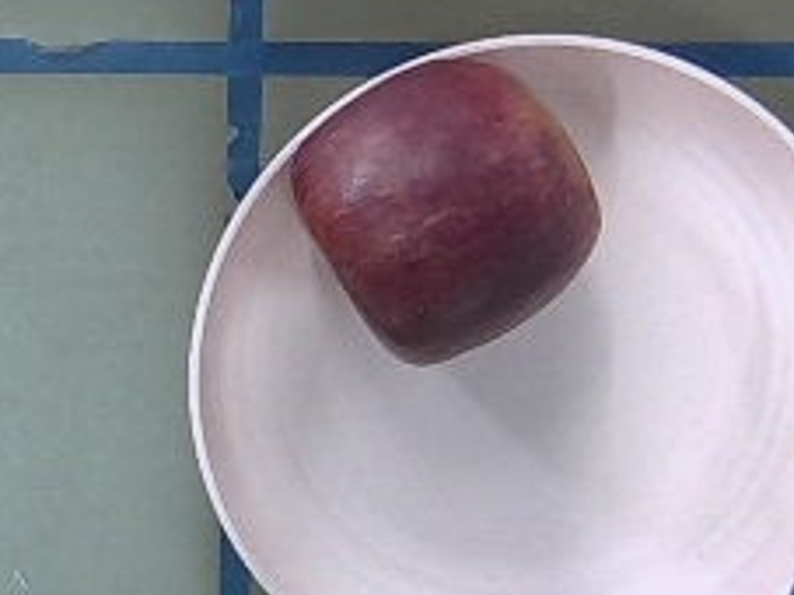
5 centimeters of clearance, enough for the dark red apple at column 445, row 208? no
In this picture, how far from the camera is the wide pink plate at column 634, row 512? ~49.2 centimeters
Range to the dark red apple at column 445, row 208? ~40.3 centimeters
